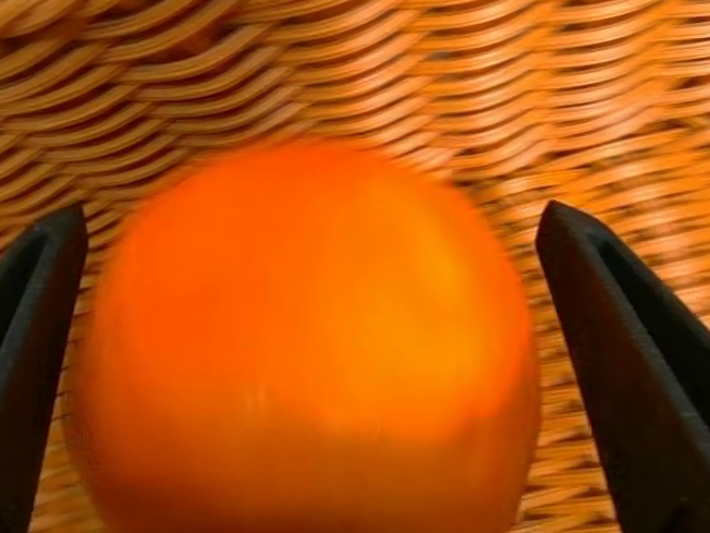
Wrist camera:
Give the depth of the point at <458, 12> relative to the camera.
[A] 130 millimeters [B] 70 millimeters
A

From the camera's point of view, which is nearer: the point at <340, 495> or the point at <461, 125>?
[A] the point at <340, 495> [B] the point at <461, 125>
A

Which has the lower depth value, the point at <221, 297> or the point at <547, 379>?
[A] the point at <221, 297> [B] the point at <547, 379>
A

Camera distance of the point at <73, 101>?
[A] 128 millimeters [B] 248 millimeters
A

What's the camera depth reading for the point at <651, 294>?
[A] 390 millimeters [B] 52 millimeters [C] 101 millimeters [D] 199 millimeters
C

